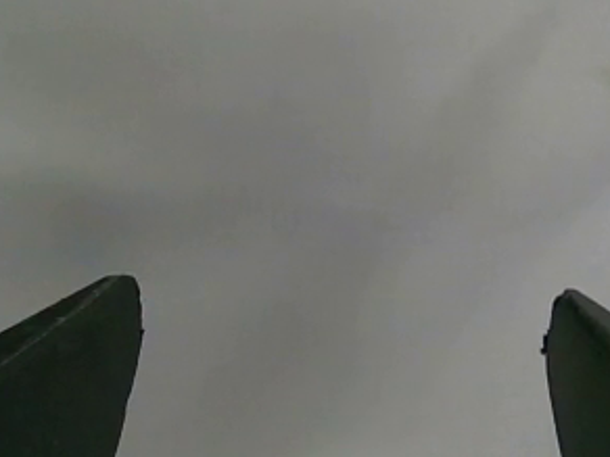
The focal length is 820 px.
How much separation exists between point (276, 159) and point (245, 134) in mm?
11

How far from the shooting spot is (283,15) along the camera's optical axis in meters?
0.213

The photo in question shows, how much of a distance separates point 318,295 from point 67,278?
0.068m

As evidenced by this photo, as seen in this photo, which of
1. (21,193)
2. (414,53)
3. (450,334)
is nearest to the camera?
(21,193)

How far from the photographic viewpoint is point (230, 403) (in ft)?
0.769

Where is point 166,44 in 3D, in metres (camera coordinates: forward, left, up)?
(0.207, 0.034, 0.046)

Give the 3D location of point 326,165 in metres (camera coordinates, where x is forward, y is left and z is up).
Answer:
(0.226, -0.006, 0.017)

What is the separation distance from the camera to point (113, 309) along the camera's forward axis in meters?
0.137

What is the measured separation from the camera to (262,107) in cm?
21.7

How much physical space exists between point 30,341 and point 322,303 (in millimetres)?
130

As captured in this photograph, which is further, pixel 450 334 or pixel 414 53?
pixel 450 334

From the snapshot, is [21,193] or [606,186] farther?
[606,186]

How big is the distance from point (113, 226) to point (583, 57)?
14.5 centimetres

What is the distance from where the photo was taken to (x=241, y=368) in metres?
0.233

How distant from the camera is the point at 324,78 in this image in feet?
0.723

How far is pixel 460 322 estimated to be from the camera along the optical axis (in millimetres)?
250

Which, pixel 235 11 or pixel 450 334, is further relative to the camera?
pixel 450 334

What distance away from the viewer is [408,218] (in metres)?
0.237

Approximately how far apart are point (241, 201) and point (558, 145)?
9.9 centimetres

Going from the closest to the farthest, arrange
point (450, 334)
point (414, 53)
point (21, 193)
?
point (21, 193), point (414, 53), point (450, 334)

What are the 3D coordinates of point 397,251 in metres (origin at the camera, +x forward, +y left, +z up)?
(0.239, -0.027, -0.007)

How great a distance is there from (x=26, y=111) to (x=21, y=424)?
4.54 inches

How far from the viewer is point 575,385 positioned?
124 millimetres
